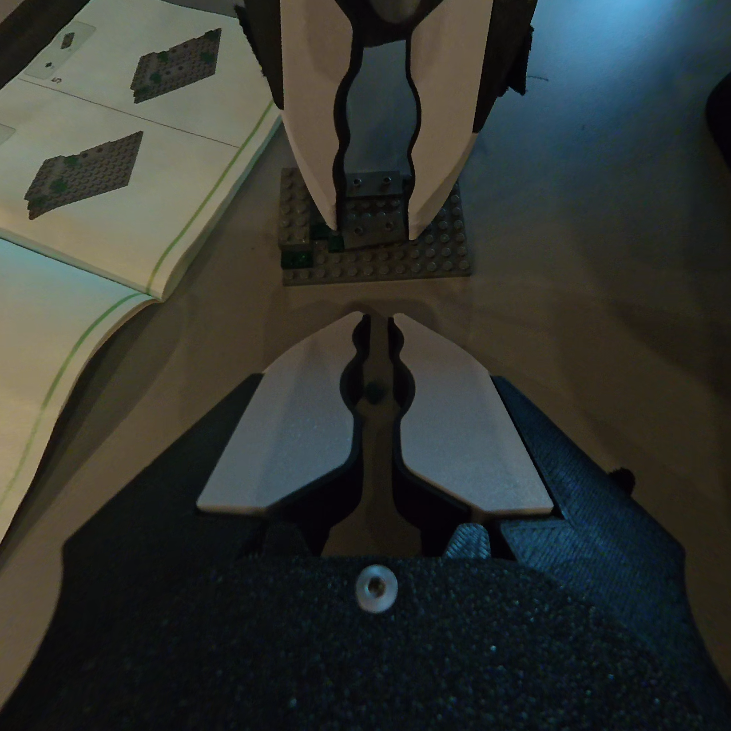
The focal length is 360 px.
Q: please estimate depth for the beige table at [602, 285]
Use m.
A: 0.17 m
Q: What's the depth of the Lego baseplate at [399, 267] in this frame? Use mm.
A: 178 mm
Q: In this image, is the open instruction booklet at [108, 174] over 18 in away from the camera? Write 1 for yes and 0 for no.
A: 0
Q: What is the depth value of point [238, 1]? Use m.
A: 0.24 m
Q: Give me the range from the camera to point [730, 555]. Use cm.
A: 14 cm
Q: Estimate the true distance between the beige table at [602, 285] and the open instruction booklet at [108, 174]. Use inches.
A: 11 in
